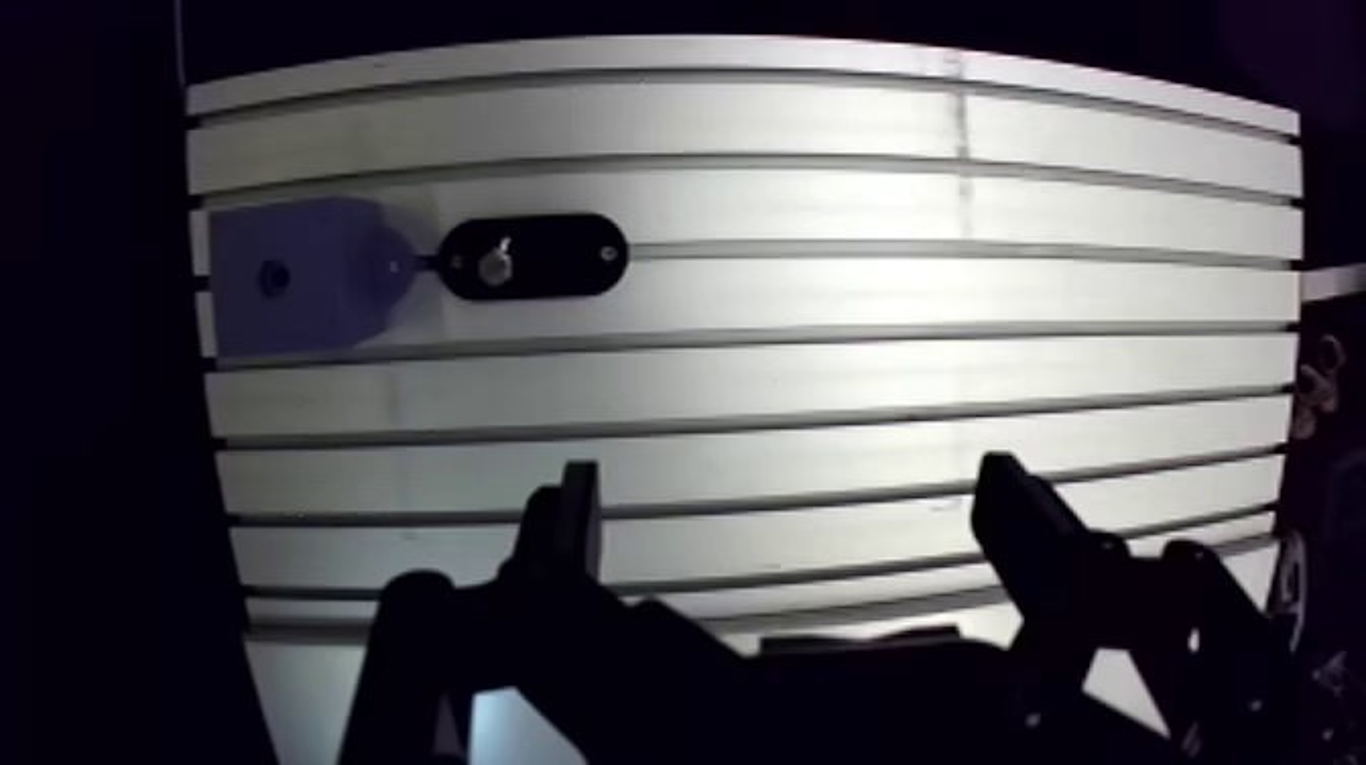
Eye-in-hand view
- I'm curious how wide the black oval holder is. No need to be exact.
- 5 centimetres
- Estimate the distance that separates the black oval holder at (557, 257) and the small silver bolt at (492, 257). No need to be exact.
- 5 centimetres
- length the black oval holder please
No need to be exact.
- 12 centimetres
- Camera distance of the blue block? No need to be exact.
- 35 centimetres
